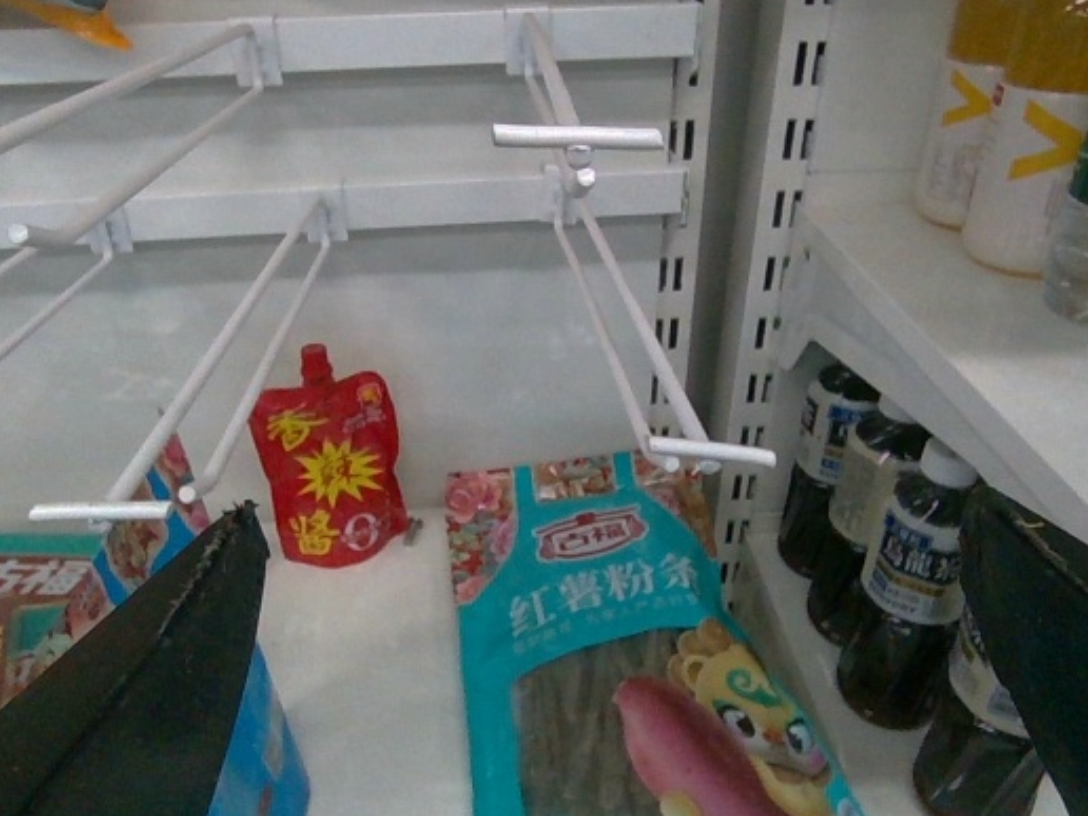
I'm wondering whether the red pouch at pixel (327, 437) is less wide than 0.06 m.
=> nope
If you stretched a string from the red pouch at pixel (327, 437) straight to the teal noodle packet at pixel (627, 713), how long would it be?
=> 0.265 m
